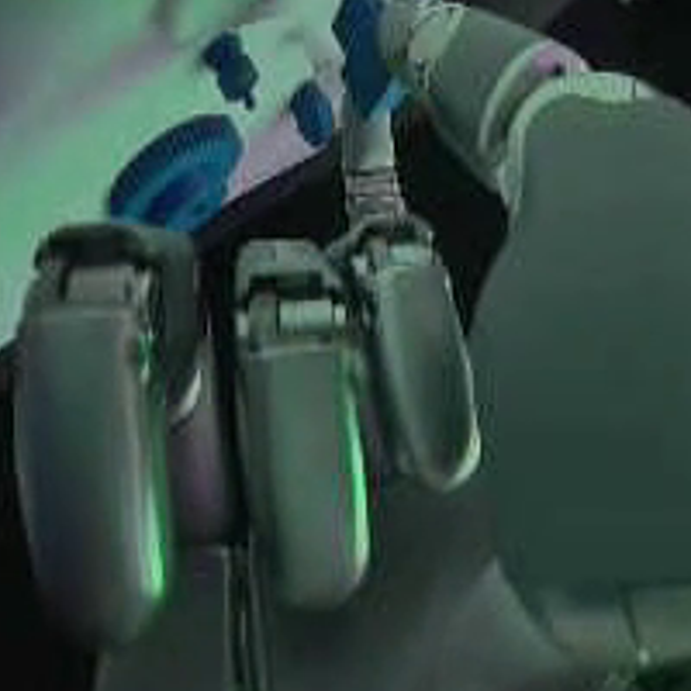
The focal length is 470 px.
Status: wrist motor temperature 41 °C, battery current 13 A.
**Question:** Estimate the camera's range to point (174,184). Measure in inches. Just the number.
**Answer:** 7.3

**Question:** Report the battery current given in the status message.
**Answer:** The battery current is 13 A.

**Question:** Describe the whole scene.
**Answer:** A grey robotic hand with jointed fingers fills most of the view, lit with a greenish tint. Beyond it, several blue parts, including a round one with a ridged edge, sit on or near a pale surface. The surrounding areas are dark.

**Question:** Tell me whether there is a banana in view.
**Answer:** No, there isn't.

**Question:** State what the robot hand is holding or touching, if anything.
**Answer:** A blue part, apparently, at its fingertips.

